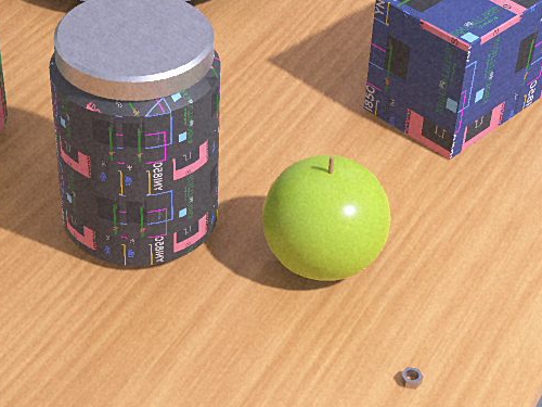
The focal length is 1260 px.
**Question:** How far are the box at pixel (x=463, y=47) and the spot at (x=190, y=233) from each other? Answer in a sentence.
**Answer:** Going straight from the box at pixel (x=463, y=47) to the spot at (x=190, y=233) covers 7.5 inches.

**Question:** I need the depth offset of the box at pixel (x=463, y=47) relative to the spot at (x=80, y=112), please. Answer in a sentence.
**Answer:** Along the optical axis, the box at pixel (x=463, y=47) lies beyond the spot at (x=80, y=112) by 3.8 inches.

**Question:** Estimate how far from the lens the spot at (x=35, y=132) is. Use a full sentence.
**Answer:** The distance from the camera to the spot at (x=35, y=132) comes out to 30.5 inches.

**Question:** Guess how far the spot at (x=492, y=316) is from the lens. Tell me briefly.
**Answer:** The depth of the spot at (x=492, y=316) is 26.5 inches.

**Question:** From the camera, how far is the spot at (x=190, y=233)? Answer in a sentence.
**Answer:** Measured from the camera, the spot at (x=190, y=233) is 26.9 inches away.

**Question:** Between the spot at (x=80, y=112) and the spot at (x=382, y=61), what's the distance? Answer in a sentence.
**Answer:** Going straight from the spot at (x=80, y=112) to the spot at (x=382, y=61) covers 8.9 inches.

